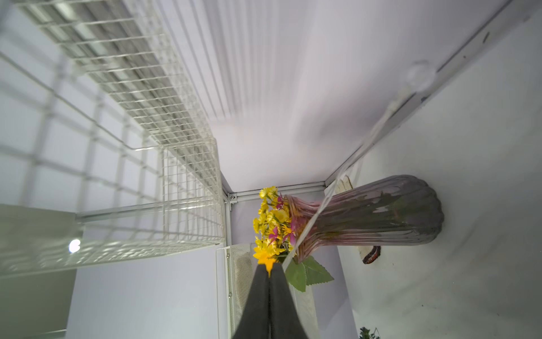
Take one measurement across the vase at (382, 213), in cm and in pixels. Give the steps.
True size: about 17.9 cm
Edges: (314, 223), (440, 205)
Size in the image = sqrt((440 - 314)^2 + (223 - 205)^2) = 127 px
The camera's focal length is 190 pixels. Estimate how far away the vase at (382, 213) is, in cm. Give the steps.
Depth = focal length * true size / size in the image = 190 * 17.9 / 127 = 26.8 cm
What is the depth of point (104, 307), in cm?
64.3
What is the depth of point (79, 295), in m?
0.652
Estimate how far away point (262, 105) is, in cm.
29.5
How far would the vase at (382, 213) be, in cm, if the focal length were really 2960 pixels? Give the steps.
Depth = focal length * true size / size in the image = 2960 * 17.9 / 127 = 417.2 cm
